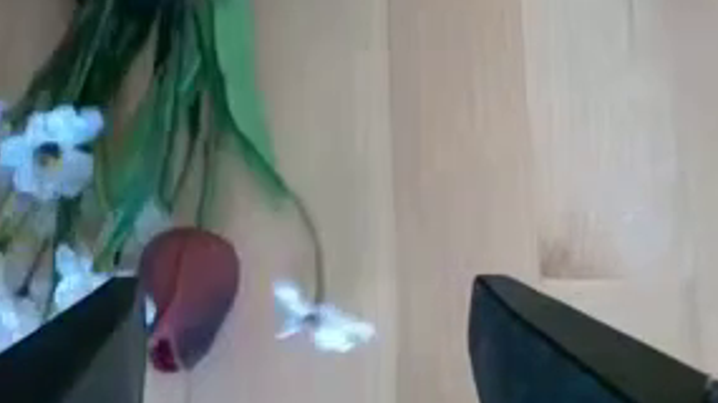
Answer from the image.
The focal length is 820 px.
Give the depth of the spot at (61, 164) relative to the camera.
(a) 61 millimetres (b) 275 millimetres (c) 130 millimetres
b
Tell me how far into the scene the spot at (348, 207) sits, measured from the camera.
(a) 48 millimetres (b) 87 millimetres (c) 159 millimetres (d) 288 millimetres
d
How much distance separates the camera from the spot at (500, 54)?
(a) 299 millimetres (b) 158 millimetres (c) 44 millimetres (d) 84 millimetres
a
